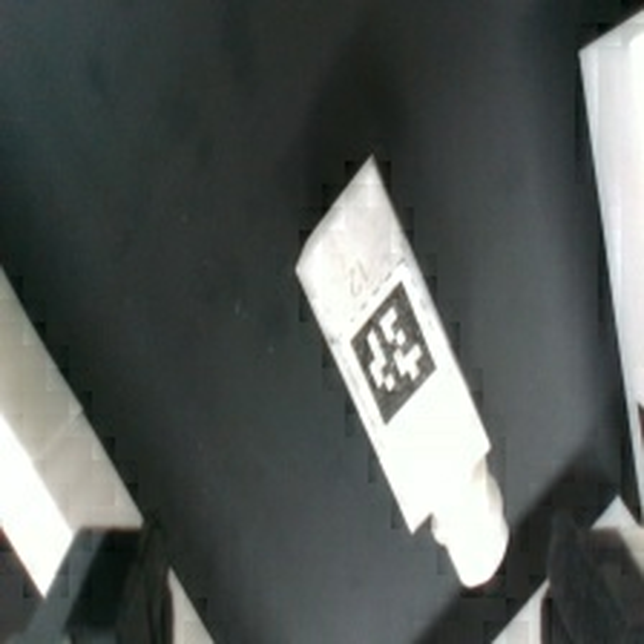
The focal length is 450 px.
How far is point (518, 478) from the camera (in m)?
0.17
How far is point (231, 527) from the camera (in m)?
0.18
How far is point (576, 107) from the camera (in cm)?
15.5
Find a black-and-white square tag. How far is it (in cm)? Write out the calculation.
Pixel: (392, 352)
Opposite edges: (361, 367), (424, 340)
Apparent span = √((424 - 361)² + (367 - 340)²) = 69 px
Actual span ≈ 2.0 cm
Distance from the camera = focal length × actual span / apparent span = 450 × 2.0 / 69 = 13.0 cm
